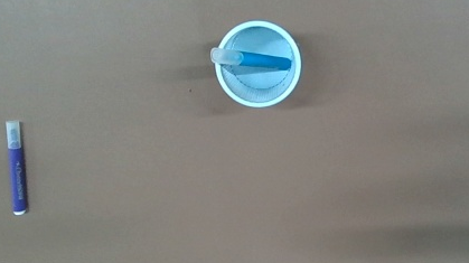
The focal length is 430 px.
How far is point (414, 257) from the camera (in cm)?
63.5
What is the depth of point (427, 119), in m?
0.573
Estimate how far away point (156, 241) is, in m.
0.624
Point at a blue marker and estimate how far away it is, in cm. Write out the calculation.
Position in the image: (16, 159)
Opposite edges: (13, 120), (21, 214)
Span in the image = √((21 − 13)² + (214 − 120)²) = 94 px
Actual span ≈ 13.2 cm
Depth = focal length × actual span ÷ span in the image = 430 × 13.2 ÷ 94 = 60.4 cm
